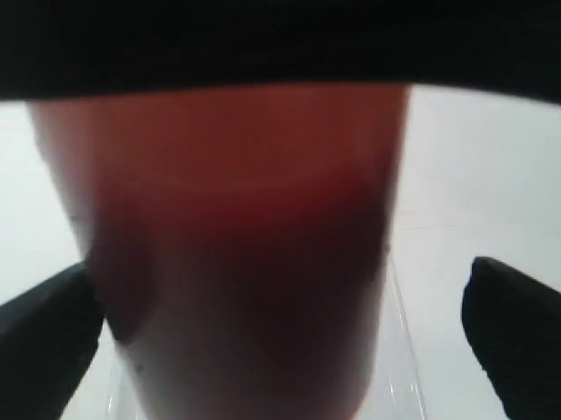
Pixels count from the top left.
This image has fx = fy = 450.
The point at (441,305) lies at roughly 34.2 cm from the camera.
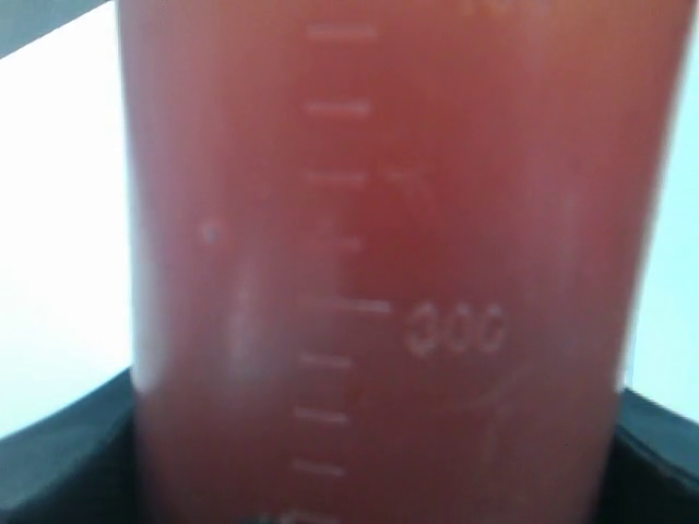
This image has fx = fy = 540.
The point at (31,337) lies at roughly 37.3 cm from the camera.
